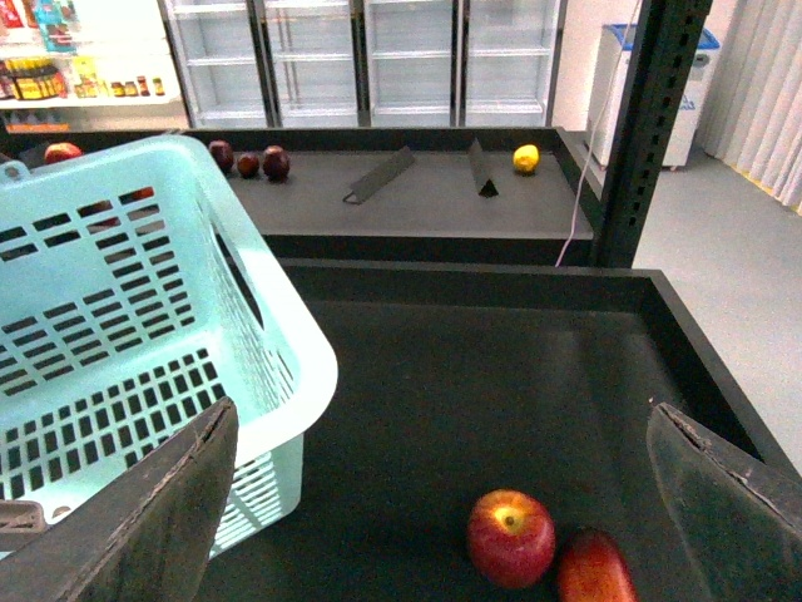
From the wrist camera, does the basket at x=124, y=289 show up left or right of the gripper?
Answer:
That's left.
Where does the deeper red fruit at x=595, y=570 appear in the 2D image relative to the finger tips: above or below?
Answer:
In the 2D image, the deeper red fruit at x=595, y=570 is below the finger tips.
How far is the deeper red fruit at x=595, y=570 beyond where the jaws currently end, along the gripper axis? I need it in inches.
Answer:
7.1 in from the fingertips.
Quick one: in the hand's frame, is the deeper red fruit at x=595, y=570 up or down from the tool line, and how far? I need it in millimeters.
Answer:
Move the gripper 342 mm down.
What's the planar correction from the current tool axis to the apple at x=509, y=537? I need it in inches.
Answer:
It's 3.5 in right and 13.1 in down in the gripper's frame.
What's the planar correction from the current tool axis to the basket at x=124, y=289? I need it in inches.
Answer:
Shift 9.6 in left and 5.1 in down.
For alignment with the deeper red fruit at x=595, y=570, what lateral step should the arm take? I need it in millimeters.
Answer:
Maybe 160 mm right.
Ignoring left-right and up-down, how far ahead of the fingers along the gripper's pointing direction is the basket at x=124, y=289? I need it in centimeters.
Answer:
The basket at x=124, y=289: 29.6 cm.
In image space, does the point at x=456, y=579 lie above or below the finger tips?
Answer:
In the shot, the point at x=456, y=579 is below the finger tips.
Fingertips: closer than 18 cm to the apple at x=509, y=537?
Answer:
no
